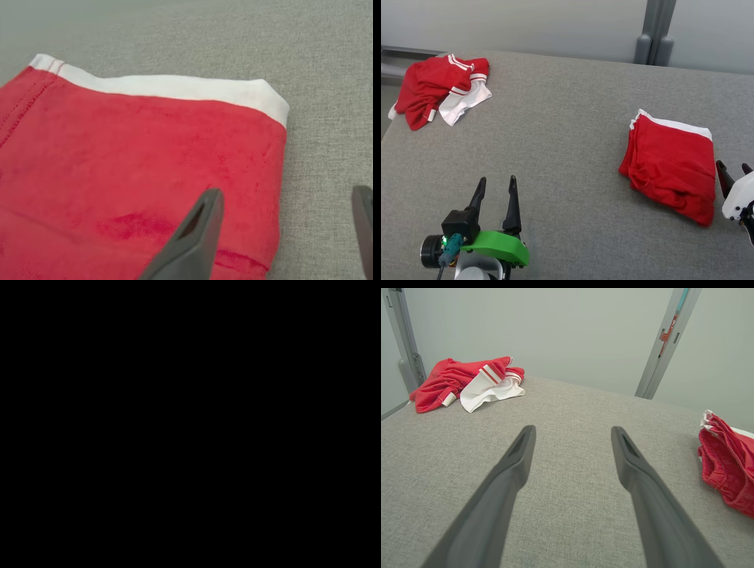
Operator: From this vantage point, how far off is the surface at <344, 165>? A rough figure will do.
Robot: approx. 6 in
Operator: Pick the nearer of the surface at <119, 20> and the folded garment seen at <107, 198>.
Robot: the folded garment seen at <107, 198>
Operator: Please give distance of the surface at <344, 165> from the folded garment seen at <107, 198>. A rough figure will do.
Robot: approx. 5 in
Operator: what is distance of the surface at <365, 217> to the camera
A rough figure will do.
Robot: approx. 3 in
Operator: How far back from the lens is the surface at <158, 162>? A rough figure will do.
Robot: approx. 7 in
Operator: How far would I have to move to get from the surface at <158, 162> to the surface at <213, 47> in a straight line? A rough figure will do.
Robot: approx. 5 in
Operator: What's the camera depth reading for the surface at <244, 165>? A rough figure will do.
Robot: approx. 6 in
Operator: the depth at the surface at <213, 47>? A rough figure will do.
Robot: approx. 11 in
